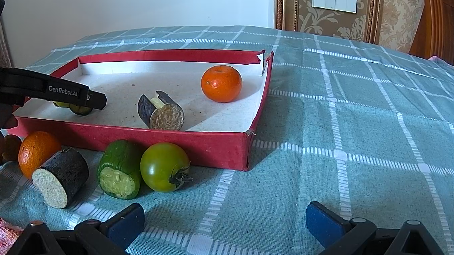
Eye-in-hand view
Prompt: Would a 2 centimeters gap between the fingers be wide enough for the green tomato seen at [165, 163]?
Response: no

Prompt: Going from the box seen at [215, 135] to the green tomato seen at [165, 163], what are the camera-frame left/right, up/down and forward/back distances?
Response: left by 3.2 centimeters; down by 1.9 centimeters; back by 1.3 centimeters

